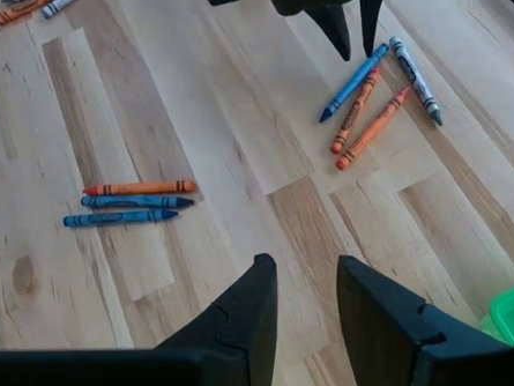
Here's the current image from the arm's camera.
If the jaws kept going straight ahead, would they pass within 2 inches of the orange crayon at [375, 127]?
no
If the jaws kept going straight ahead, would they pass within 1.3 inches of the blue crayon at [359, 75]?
no
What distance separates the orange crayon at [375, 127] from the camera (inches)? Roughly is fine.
12
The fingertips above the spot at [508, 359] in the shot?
yes
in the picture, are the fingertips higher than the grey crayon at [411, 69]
no
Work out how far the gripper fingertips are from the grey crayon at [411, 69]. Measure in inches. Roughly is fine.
10
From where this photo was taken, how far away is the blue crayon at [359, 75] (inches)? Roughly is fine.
12
